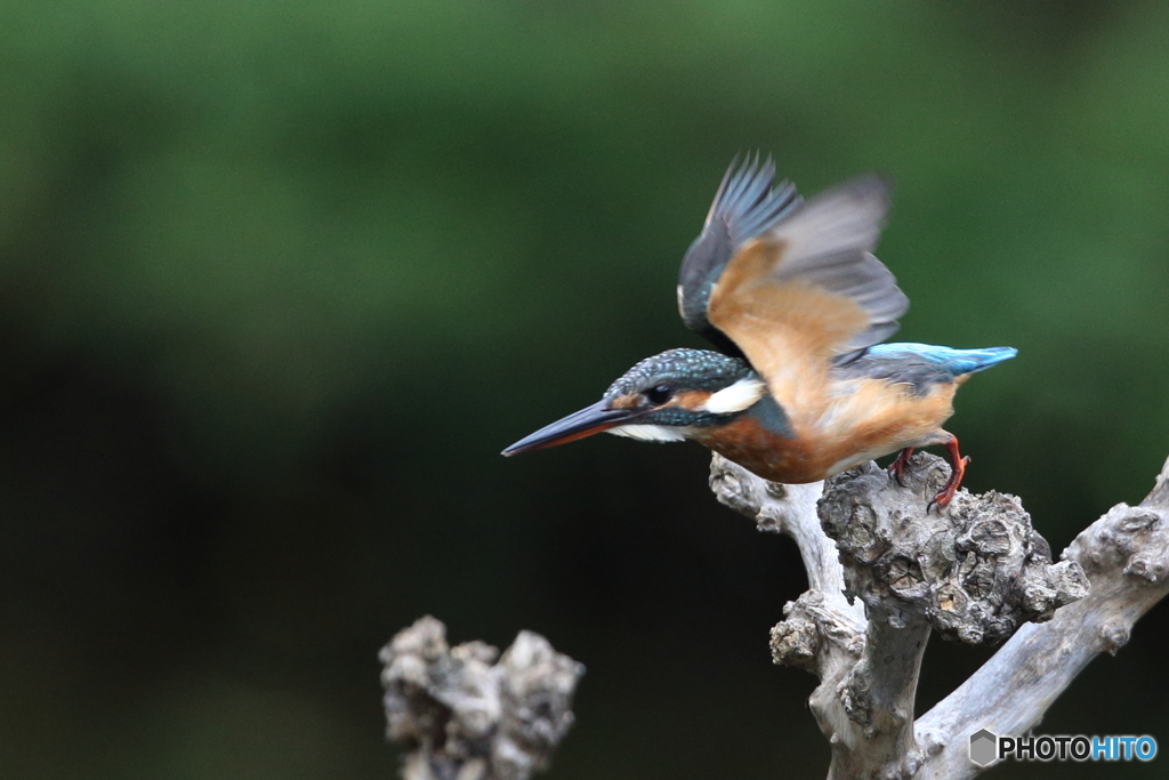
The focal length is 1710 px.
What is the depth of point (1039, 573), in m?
0.484
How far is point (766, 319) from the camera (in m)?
0.522
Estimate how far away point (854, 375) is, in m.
0.540
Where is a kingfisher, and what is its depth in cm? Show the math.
Position in the image: (790, 343)
Edges: (502, 451), (1015, 350)
Size in pixels = √((1015 - 502)² + (451 - 350)²) = 523 px
Physical size ≈ 16.0 cm
Depth = focal length · physical size / size in pixels = 1710 · 16.0 / 523 = 52.3 cm
